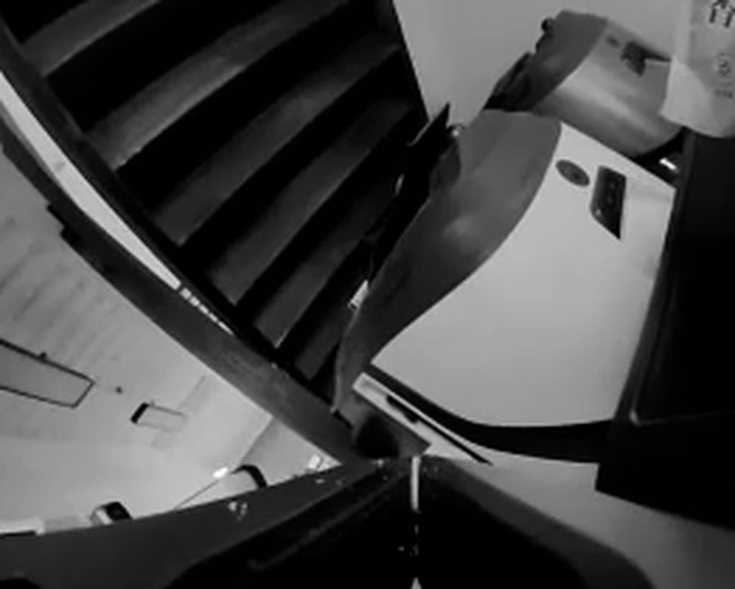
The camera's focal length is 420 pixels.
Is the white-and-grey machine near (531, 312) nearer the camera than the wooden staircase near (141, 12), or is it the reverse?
white-and-grey machine
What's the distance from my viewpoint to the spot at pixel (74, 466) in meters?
2.71
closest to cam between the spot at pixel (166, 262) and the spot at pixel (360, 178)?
spot at pixel (166, 262)
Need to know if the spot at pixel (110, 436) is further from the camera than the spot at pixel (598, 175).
yes
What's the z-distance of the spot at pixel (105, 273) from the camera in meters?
1.58
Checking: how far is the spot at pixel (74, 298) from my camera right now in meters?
2.27
